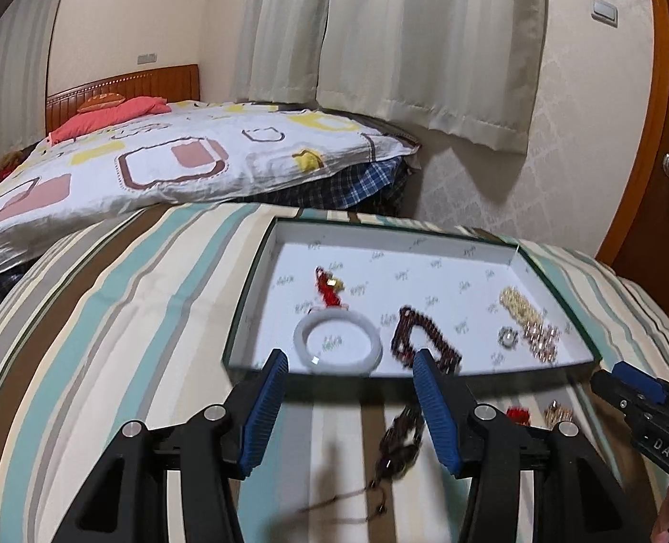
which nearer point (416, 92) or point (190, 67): point (416, 92)
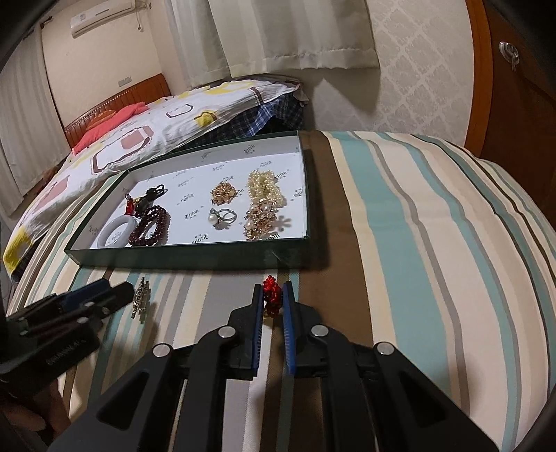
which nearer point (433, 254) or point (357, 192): point (433, 254)
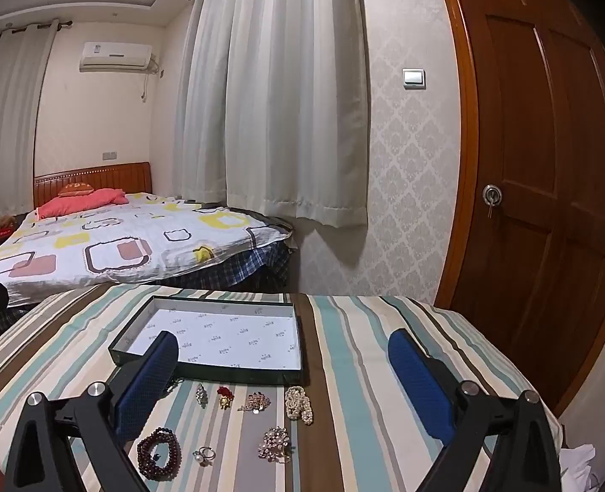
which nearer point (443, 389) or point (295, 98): point (443, 389)
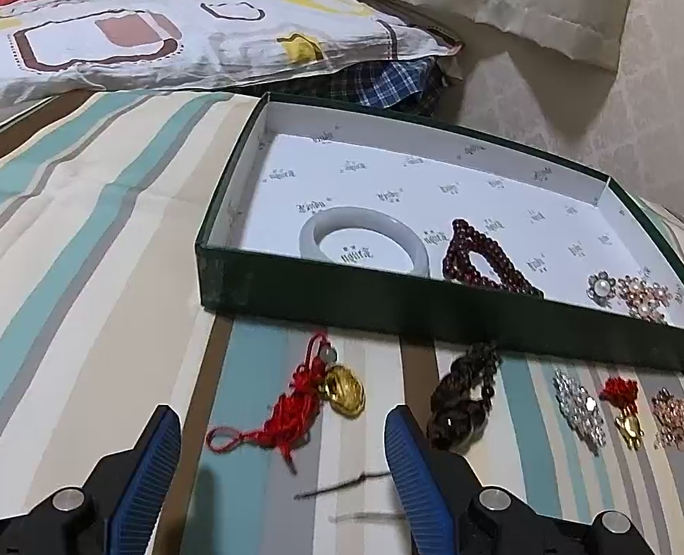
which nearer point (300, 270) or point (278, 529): point (278, 529)
